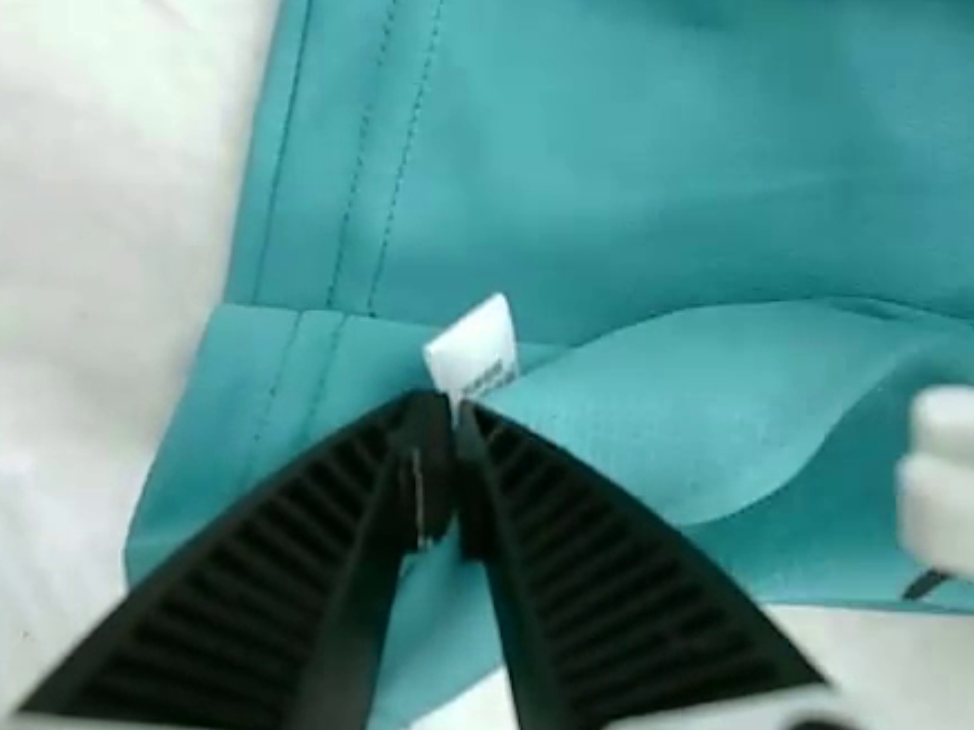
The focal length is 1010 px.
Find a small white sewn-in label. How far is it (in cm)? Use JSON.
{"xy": [470, 358], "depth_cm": 15.8}
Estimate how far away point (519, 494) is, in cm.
11.1
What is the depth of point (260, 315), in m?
0.170
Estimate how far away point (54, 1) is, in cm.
15.6
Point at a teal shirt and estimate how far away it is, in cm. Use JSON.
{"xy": [782, 63], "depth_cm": 15.5}
